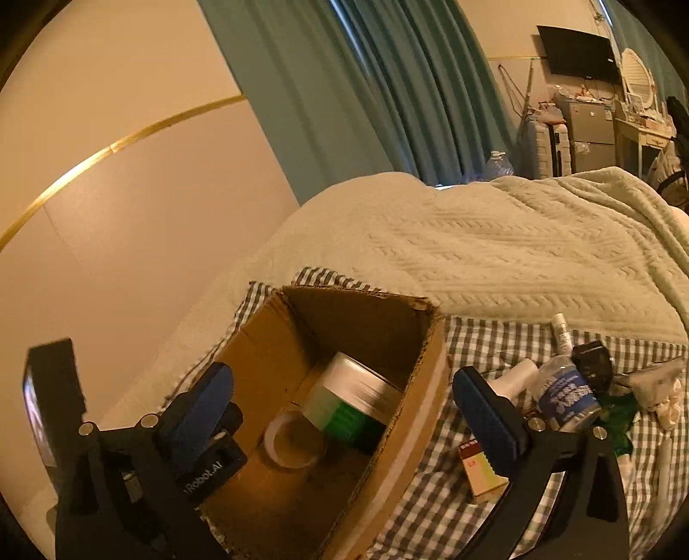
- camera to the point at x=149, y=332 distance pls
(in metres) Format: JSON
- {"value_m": 0.49}
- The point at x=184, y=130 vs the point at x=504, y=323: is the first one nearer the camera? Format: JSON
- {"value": false}
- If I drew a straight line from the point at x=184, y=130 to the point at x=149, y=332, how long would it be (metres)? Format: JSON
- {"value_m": 0.54}
